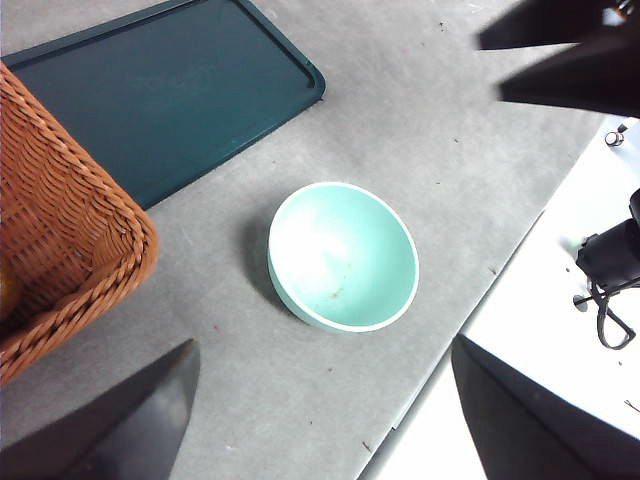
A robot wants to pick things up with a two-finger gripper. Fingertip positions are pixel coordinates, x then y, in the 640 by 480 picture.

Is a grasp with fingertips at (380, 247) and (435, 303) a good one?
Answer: No

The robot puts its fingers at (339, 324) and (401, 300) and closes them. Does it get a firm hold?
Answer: No

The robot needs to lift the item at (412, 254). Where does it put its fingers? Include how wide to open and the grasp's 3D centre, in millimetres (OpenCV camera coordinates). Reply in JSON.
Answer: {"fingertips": [[348, 277], [405, 339]], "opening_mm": 66, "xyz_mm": [39, 54, 361]}

